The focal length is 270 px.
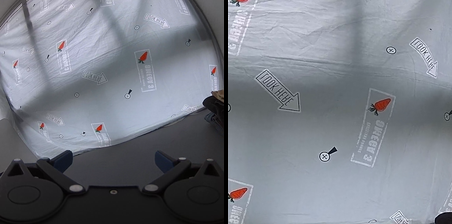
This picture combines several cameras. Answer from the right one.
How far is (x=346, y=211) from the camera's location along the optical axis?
811mm

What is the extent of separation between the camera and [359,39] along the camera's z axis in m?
0.816

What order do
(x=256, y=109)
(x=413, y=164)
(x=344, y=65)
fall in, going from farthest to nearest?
(x=413, y=164)
(x=344, y=65)
(x=256, y=109)

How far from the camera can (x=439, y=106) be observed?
2.961ft

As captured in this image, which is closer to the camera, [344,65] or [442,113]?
[344,65]

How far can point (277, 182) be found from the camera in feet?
2.349

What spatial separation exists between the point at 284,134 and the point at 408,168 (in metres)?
0.430

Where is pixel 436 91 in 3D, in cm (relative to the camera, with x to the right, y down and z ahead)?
(33.5, -8.7, 89.1)

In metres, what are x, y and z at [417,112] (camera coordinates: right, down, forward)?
(0.253, -0.011, 0.857)

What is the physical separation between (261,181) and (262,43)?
1.288 ft

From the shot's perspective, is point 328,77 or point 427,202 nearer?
point 328,77

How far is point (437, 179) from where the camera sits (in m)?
0.942

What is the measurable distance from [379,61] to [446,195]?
1.902ft

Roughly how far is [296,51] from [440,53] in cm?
49.3

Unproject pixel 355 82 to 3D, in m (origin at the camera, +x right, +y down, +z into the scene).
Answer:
(0.048, -0.088, 0.789)

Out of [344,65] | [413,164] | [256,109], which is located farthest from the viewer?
[413,164]

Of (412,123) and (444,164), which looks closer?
(412,123)

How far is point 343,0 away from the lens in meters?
0.799

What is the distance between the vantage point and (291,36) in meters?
0.750

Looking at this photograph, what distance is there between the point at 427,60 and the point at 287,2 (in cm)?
46.8

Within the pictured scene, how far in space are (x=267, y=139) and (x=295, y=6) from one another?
0.403 m

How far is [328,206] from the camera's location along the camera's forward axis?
2.568ft

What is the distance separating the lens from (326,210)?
0.786 m
